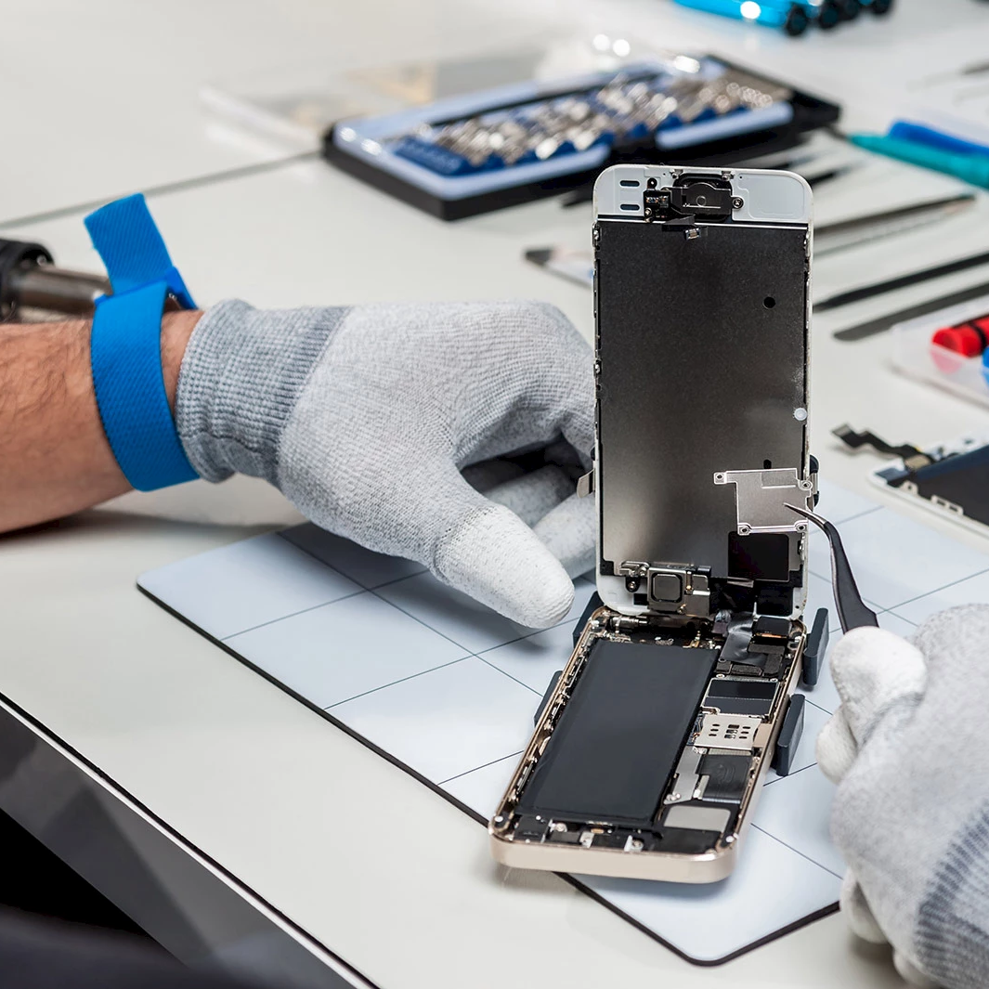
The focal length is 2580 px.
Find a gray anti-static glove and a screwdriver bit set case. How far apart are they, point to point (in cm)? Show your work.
Gray anti-static glove: at (411, 433), depth ≈ 64.9 cm
Screwdriver bit set case: at (573, 131), depth ≈ 95.2 cm
Difference across the image ≈ 12.3 cm
Depth difference = 95.2 − 64.9 = 30.3 cm
Straight-line distance = √(difference across the image² + depth difference²) = √(12.3² + 30.3²) = 32.7 cm
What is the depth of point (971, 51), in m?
1.04
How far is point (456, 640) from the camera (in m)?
0.64
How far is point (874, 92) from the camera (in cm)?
100.4
